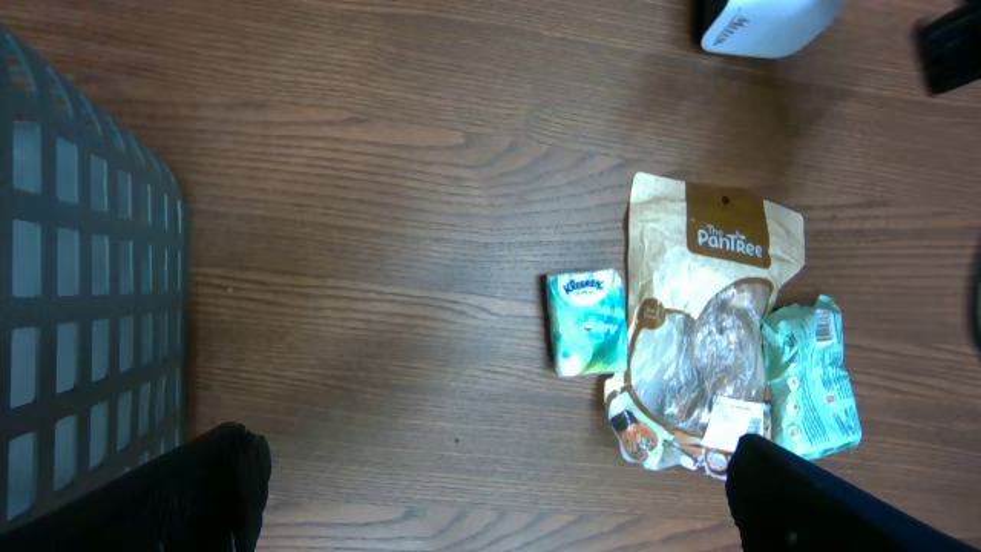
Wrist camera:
Prompt: The PanTree bag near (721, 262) is to the right of the end effector, true? Return JSON.
Response: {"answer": true}

Prompt: Give the distance from the end effector fingertips to the Kleenex pack. [centimeters] Return JSON.
Response: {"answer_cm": 27.3}

Prompt: Ignoring left-right and up-down, how far ahead of the fingers along the gripper's axis is the PanTree bag, in centimeters? Return JSON.
Response: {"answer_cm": 27.3}

Prompt: What's the horizontal offset of the green packet from the tool tip in this view, in centimeters? Return JSON. Count right as positive.
Response: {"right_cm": 25.2}

Prompt: Relative to where the hand is now, is the grey basket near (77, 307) left or right? Return JSON.
Response: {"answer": "left"}

Prompt: Forward distance along the tool axis, fingertips to the green packet, in centimeters? Return JSON.
Response: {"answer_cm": 24.9}

